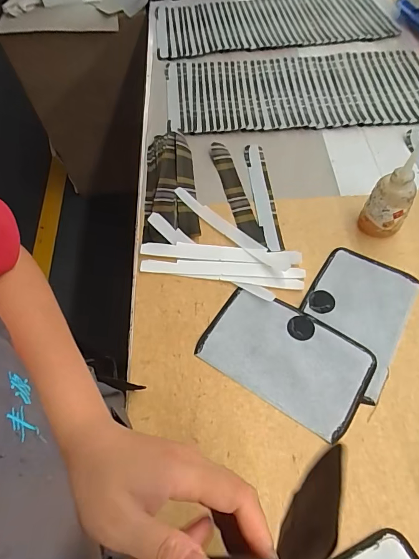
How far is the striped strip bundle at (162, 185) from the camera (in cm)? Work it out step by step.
Opposite edges: (164, 134), (164, 242)
Physical size ≈ 20.0 cm
Apparent size = 242 - 134 = 108 px
Focal length ≈ 370 px
Distance from the camera = focal length × physical size / apparent size = 370 × 20.0 / 108 = 68.5 cm
